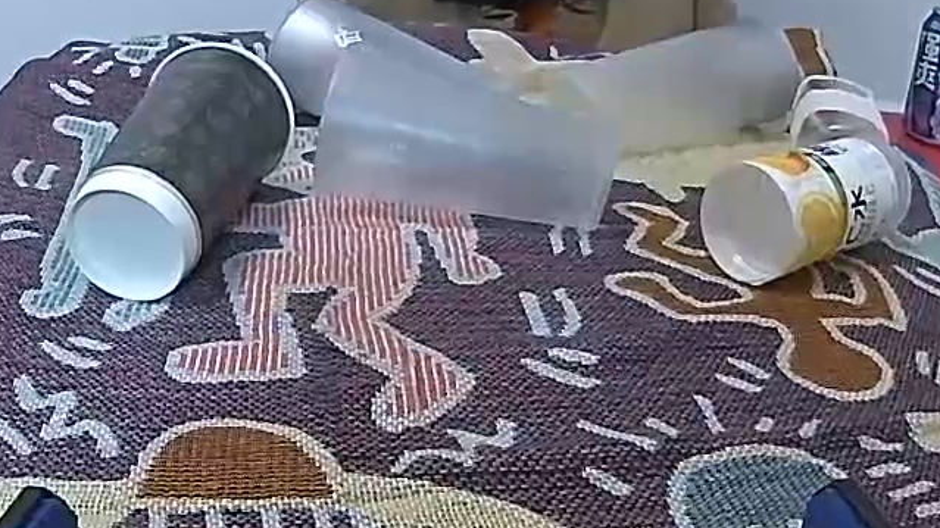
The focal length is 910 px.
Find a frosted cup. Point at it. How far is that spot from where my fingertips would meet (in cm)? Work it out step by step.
Where the fingertips would meet: pixel (435, 477), depth ≈ 13.1 cm
Frosted cup: pixel (417, 130), depth ≈ 48.5 cm
Forward = object depth - fingertip depth = 48.5 - 13.1 = 35.4 cm
Right of the fingertips ≈ -1.1 cm
Down from the fingertips ≈ -9.5 cm
Straight-line distance = √(forward² + right² + down²) = √(35.4² + (-1.1)² + (-9.5)²) = 36.7 cm
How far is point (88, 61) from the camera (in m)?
0.621
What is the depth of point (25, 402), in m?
0.335
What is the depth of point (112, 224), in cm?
39.0
